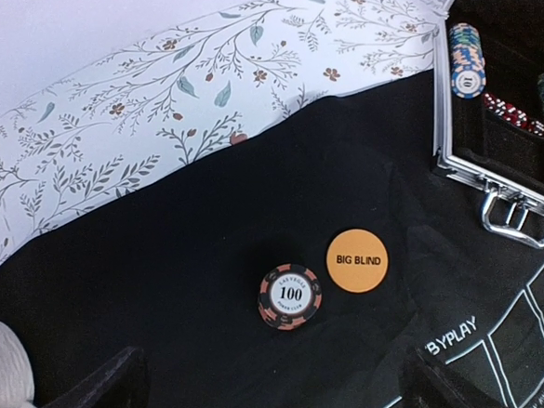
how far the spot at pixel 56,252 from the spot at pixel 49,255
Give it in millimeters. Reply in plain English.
I'd say 8mm.
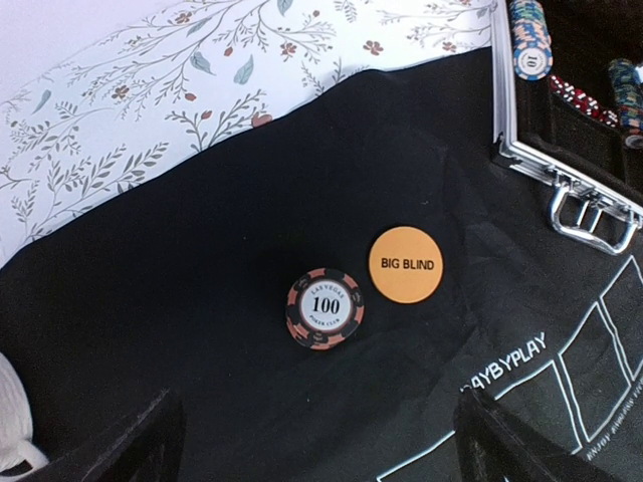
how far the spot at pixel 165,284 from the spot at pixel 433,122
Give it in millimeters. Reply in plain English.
I'd say 220mm.
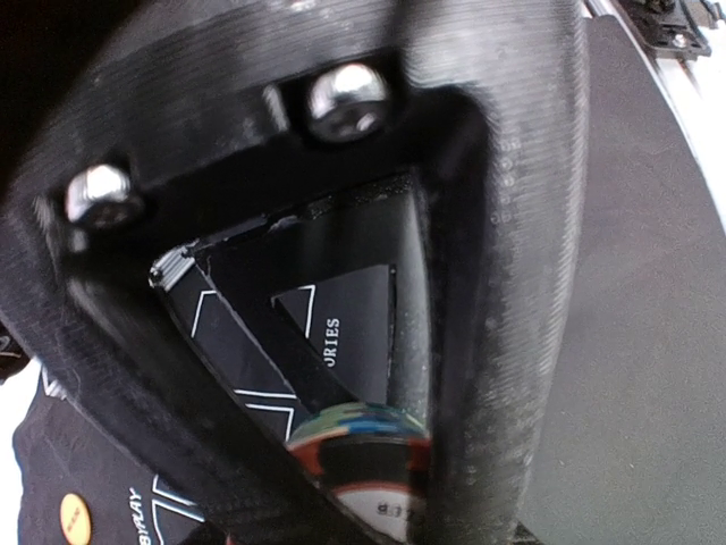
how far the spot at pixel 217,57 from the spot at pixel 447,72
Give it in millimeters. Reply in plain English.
I'd say 21mm.
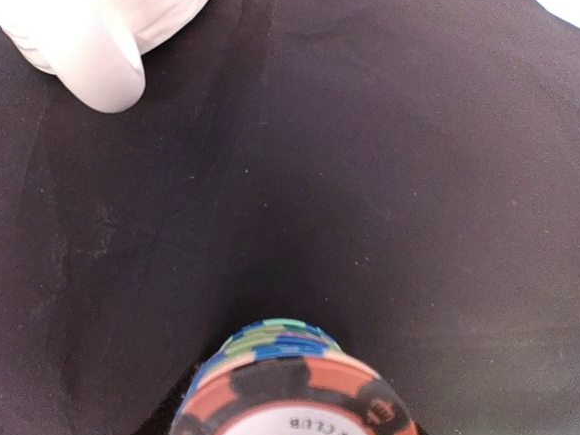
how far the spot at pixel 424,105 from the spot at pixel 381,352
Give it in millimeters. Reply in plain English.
I'd say 88mm.
